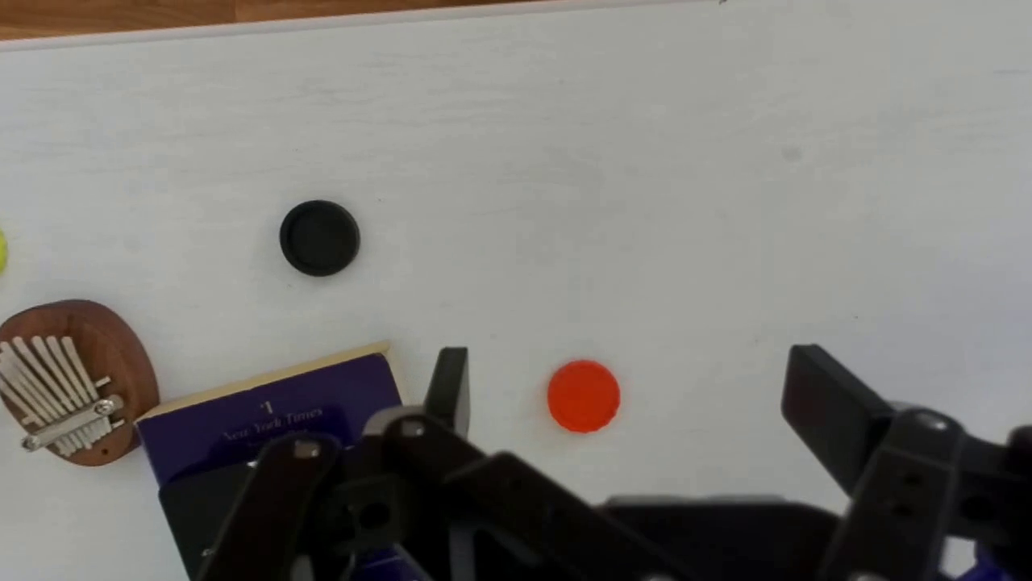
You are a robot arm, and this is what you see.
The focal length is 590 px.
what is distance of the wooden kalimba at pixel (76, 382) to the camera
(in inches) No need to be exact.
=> 9 inches, roughly.
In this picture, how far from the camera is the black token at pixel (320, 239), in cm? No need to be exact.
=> It's about 25 centimeters away.
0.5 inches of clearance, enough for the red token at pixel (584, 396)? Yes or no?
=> no
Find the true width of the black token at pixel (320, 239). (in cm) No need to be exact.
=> Somewhere near 3 centimeters.
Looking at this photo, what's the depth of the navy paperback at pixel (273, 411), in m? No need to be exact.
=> 0.23 meters.
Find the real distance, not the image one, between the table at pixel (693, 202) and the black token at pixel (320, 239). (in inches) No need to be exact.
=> It's about 6 inches.
